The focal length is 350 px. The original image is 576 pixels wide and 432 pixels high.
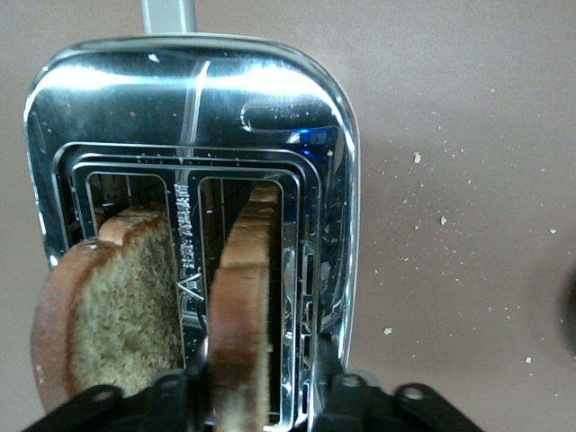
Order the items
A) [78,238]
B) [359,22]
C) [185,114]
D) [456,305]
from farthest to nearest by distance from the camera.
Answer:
[456,305], [359,22], [78,238], [185,114]

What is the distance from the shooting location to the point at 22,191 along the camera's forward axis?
36.2 cm

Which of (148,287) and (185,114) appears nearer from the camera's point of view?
(185,114)

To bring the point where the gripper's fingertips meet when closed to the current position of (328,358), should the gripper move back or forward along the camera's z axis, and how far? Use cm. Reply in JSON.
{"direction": "back", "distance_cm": 2.9}

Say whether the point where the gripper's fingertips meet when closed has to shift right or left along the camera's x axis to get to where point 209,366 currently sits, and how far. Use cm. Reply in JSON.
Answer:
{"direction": "left", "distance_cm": 2.0}

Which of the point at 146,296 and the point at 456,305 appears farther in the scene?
the point at 456,305

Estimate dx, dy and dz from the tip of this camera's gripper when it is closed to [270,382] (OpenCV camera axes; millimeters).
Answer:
(-1, 24, 20)

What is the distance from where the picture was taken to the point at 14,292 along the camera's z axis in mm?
408

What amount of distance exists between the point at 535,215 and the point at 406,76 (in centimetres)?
17.4

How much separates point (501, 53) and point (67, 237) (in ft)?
1.08

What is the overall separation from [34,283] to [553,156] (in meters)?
0.55

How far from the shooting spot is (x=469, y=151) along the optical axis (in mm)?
304

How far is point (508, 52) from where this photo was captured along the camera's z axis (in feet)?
0.91

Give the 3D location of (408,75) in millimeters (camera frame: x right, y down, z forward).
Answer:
(98, -121, 289)

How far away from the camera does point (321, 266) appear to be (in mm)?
155

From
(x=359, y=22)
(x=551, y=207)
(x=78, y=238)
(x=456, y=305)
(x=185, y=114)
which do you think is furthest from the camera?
(x=456, y=305)

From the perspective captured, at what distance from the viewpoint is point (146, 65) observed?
134 mm

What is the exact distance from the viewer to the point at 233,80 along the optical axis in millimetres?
132

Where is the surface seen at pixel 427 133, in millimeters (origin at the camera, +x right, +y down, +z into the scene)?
(119, -75, 302)

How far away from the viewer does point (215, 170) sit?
5.73 inches

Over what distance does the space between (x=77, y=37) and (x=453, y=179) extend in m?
0.36

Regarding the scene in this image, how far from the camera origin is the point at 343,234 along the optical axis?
152 mm

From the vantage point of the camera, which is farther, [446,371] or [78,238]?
[446,371]

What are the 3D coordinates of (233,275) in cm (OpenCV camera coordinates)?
(-2.2, 2.1, 13.4)

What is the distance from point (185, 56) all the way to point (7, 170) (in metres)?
0.34

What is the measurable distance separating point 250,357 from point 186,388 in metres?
0.02

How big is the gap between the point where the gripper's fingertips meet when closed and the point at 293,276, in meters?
0.04
